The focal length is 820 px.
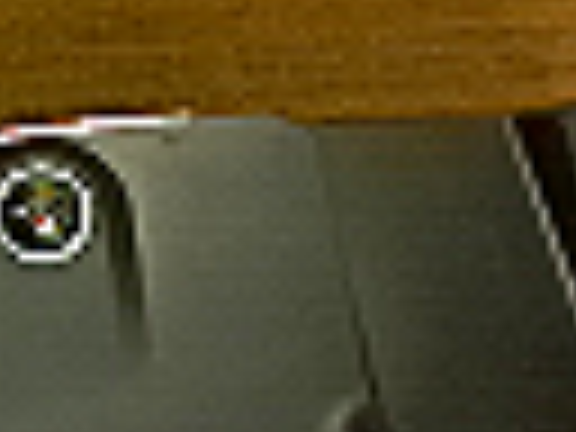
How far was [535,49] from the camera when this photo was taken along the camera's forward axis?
829 mm

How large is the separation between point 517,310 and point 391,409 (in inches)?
4.88

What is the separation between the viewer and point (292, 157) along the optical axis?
0.517m

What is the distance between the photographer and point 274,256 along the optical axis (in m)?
0.490

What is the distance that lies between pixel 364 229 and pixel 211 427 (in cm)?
18.2

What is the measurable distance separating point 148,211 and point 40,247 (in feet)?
0.210

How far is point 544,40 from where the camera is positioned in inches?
34.31

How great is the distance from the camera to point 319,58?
0.700 m

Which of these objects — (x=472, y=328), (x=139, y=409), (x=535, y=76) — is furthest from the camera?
(x=535, y=76)

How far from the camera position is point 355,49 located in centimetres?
71.7

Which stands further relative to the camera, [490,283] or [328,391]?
[490,283]

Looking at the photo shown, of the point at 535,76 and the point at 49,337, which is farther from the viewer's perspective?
the point at 535,76

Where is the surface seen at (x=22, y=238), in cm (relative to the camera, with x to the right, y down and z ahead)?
(-14.4, 1.3, 44.8)

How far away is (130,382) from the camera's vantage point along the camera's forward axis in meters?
0.445

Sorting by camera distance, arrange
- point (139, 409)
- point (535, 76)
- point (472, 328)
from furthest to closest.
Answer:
point (535, 76), point (472, 328), point (139, 409)

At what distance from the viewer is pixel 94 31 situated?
814 mm

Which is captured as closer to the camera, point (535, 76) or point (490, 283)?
point (490, 283)

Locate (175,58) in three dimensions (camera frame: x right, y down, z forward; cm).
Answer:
(-9.3, -13.0, 69.0)

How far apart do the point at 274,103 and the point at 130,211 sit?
210mm

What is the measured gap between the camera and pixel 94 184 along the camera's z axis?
1.533ft

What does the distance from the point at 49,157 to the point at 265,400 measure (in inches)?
7.16

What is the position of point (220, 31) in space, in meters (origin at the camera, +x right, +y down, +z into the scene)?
(-0.061, -0.168, 0.758)

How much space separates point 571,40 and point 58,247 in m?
0.624
